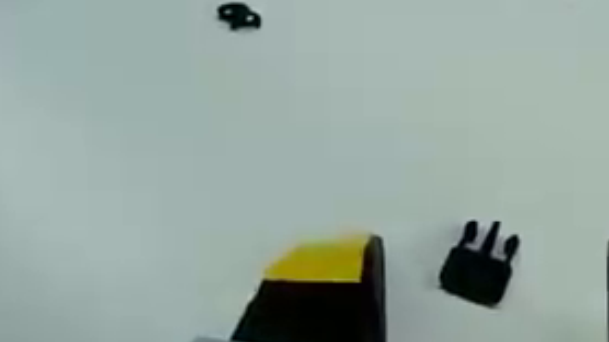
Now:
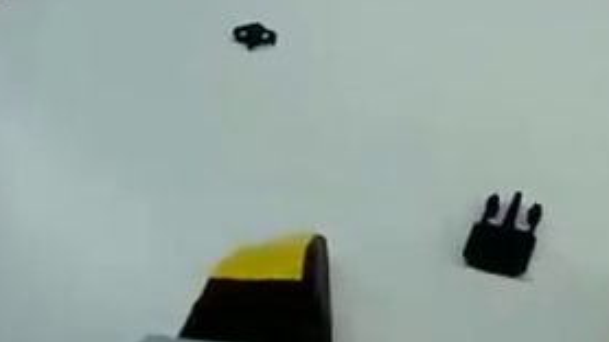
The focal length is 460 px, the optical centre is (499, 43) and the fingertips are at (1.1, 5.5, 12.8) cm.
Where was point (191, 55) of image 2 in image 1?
[174, 28]
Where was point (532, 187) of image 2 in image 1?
[508, 218]
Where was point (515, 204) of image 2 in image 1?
[493, 233]
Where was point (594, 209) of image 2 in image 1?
[567, 243]
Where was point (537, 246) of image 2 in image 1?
[513, 277]
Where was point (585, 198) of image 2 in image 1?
[555, 228]
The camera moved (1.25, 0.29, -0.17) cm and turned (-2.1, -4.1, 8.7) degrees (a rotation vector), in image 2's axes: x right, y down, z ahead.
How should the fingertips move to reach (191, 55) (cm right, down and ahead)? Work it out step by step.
In image 1: (174, 28)
Lens distortion: too large to triangulate
Depth ≈ 24.0 cm
Right of the camera ≈ -19.2 cm
Down from the camera ≈ 0.7 cm
Offset = (right, down, depth) − fingertips = (-19.2, 0.7, 24.0) − (1.1, 5.5, 12.8) = (-20.3, -4.8, 11.2) cm
Between the fingers? no
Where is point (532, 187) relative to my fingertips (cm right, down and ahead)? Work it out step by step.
In image 1: (508, 218)
Lens distortion: small
With the camera's turn undone = (508, 218) rotated by (2.1, 4.1, -8.7) degrees = (566, 194)
Parallax in x = 566 − 532 = 34 px
Pixels from centre = 566 − 499 = 67 px
Depth = (focal length × move right − pixels from centre × move ahead) ÷ parallax = (460 × 1.25 − 67 × (-0.17)) ÷ 34 = (575 − (-11.39)) ÷ 34 = 586.39 ÷ 34 = 17.2 cm
Right of the camera ≈ 1.3 cm
Down from the camera ≈ 5.6 cm
Offset = (right, down, depth) − fingertips = (1.3, 5.6, 17.2) − (1.1, 5.5, 12.8) = (0.2, 0.1, 4.4) cm
Between the fingers? no
